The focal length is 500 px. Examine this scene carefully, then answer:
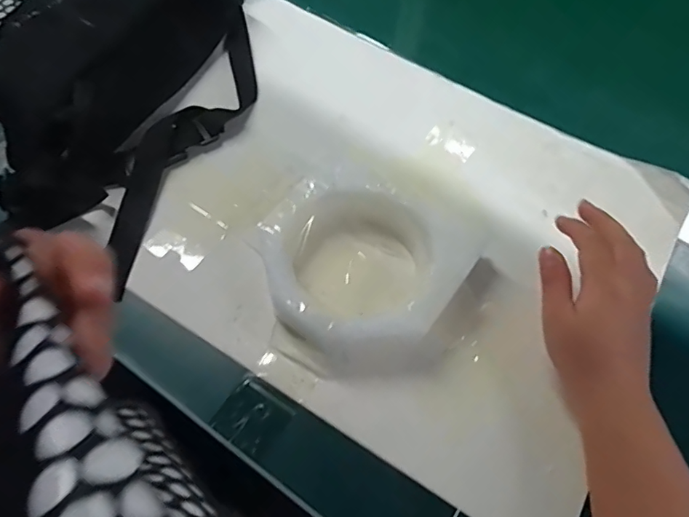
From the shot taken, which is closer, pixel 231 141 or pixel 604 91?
pixel 231 141

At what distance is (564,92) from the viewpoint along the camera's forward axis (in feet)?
3.241

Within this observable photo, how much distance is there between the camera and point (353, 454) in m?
0.340

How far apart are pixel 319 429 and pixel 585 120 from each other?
90.7 centimetres

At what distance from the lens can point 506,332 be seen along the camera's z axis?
1.234 ft

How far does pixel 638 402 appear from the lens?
12.13 inches

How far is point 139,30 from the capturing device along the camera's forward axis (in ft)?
1.435

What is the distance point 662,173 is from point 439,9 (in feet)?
2.207

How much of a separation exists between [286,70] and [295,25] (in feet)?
0.205

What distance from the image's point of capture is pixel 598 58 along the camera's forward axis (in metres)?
0.931

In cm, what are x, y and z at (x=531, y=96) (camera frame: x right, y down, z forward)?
(38.3, -33.1, 101.9)

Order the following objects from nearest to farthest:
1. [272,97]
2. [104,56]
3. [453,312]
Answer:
[453,312], [104,56], [272,97]

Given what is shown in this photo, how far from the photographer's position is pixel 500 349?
37.0 cm

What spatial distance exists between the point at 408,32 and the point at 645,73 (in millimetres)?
450

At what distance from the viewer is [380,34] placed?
105.5cm

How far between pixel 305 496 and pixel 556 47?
944 millimetres

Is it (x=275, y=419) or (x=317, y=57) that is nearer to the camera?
(x=275, y=419)

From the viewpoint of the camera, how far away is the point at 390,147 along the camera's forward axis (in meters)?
0.468

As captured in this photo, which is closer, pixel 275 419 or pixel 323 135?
pixel 275 419

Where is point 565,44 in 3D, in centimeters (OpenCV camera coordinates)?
(42.0, -40.6, 94.3)

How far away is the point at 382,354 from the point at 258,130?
23.4 centimetres

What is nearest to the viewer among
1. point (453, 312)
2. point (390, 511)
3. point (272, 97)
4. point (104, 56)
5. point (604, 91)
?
point (390, 511)

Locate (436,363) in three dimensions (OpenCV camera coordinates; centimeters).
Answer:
(6.7, 7.7, 36.8)
